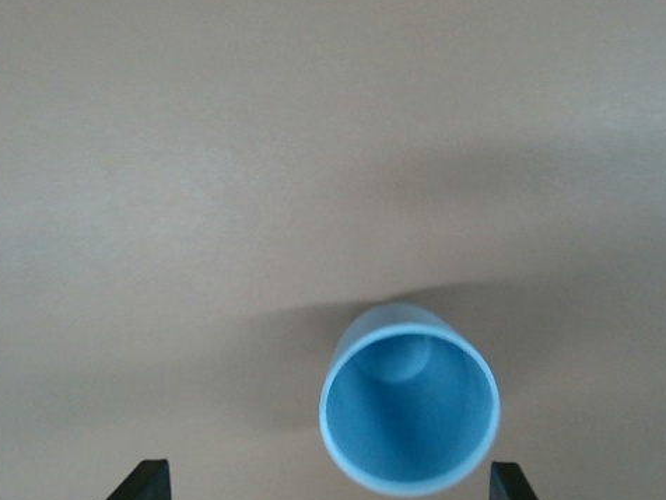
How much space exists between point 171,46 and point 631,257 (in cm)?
28.9

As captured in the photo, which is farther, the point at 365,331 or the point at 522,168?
the point at 522,168

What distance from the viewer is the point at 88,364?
32.8 cm

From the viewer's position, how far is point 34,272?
32.3 centimetres

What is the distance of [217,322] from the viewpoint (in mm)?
324

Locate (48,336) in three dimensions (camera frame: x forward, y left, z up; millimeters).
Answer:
(327, 169, -52)

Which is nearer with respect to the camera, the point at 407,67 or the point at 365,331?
the point at 365,331

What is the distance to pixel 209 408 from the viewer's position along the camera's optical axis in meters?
0.330

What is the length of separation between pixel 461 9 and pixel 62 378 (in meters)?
0.314

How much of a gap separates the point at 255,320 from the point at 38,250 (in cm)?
13.0

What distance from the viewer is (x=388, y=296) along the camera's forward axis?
0.320 metres

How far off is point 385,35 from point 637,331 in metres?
0.229

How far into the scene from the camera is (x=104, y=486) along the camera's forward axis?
1.106 ft

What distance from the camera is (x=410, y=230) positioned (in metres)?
0.315

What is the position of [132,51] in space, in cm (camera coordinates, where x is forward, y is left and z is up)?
(30.8, 10.9, 10.8)

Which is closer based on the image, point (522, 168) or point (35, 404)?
point (522, 168)

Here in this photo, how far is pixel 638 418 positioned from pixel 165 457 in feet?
0.978

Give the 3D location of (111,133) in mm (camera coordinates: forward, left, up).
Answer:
(314, 123, 64)

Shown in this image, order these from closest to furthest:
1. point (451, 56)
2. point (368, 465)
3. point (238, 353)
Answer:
point (368, 465), point (451, 56), point (238, 353)

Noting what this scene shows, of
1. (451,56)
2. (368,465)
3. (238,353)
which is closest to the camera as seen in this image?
(368,465)

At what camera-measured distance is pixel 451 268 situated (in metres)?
0.317

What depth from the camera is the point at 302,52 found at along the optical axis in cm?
30.6

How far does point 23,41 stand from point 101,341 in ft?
0.558
